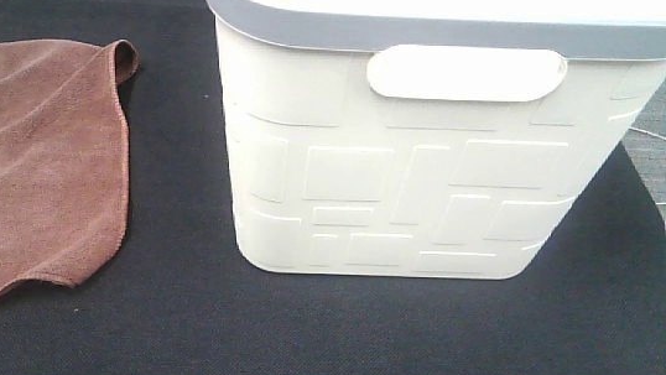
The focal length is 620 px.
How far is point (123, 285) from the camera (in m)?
0.431
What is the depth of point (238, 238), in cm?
44.2
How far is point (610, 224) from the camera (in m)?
0.493
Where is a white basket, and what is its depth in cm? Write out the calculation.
Position in the image: (419, 155)
Opposite edges: (225, 136), (623, 136)
Size in pixels = 623 - 225 = 398 px
Actual size: about 21.3 cm
Distance from the camera = focal length * actual size / size in pixels = 620 * 21.3 / 398 = 33.2 cm
